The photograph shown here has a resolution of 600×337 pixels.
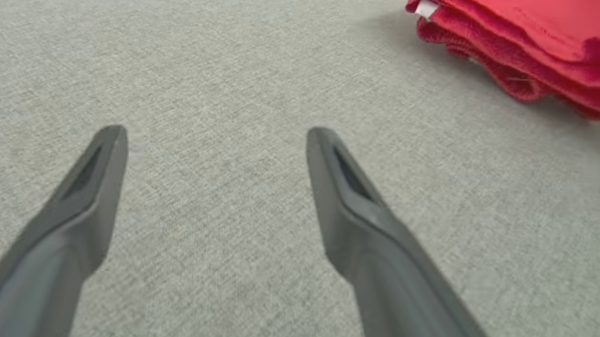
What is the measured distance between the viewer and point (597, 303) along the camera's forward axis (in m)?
0.194

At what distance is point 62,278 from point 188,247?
0.078 meters

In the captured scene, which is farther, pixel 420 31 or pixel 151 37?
pixel 420 31

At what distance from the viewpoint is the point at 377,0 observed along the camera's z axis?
1.278ft

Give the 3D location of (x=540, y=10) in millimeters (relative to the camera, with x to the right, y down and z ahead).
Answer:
(139, -93, 282)

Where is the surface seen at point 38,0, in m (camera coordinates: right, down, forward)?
(-0.170, -0.110, 0.257)

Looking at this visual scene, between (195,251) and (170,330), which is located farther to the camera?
(195,251)

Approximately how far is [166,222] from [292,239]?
0.044 metres

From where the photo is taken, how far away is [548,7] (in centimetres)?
28.4

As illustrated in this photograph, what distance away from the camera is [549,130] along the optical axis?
0.285m

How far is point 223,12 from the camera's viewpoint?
0.292 m

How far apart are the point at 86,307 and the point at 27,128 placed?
0.273 ft

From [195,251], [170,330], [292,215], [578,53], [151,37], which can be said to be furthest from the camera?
[578,53]

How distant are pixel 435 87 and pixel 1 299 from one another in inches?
10.50

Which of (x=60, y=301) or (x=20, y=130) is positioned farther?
(x=20, y=130)

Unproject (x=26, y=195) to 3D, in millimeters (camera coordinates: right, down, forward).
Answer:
(-91, 10, 138)

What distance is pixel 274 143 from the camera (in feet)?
0.648

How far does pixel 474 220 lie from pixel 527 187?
46 millimetres

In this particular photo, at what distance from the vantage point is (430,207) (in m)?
0.199

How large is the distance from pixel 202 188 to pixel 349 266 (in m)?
0.089

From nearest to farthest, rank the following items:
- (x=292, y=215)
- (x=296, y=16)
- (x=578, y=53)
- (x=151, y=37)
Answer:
1. (x=292, y=215)
2. (x=151, y=37)
3. (x=578, y=53)
4. (x=296, y=16)

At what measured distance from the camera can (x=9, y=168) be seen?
143mm

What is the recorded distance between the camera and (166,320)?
125 mm
